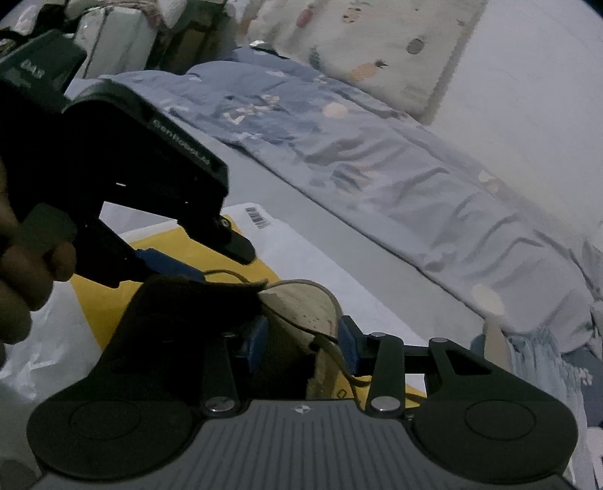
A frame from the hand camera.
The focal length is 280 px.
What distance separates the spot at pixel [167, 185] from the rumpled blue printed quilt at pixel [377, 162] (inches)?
27in
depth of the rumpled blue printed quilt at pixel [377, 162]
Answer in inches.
28in
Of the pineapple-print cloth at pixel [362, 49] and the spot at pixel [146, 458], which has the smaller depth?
the spot at pixel [146, 458]
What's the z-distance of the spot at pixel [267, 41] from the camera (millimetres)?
1124mm
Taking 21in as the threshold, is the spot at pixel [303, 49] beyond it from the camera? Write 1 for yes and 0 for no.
1
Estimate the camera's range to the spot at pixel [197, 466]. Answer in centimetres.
4cm
